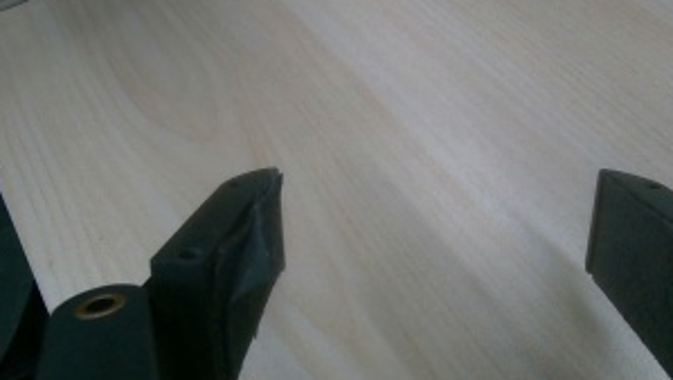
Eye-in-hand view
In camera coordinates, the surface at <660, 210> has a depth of 0.072 m.
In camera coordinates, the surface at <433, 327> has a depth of 0.120 m.
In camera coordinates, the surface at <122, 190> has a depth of 0.157 m.
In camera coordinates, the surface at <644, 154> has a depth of 0.123 m.
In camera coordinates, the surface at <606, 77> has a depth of 0.133 m.
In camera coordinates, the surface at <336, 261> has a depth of 0.132 m.
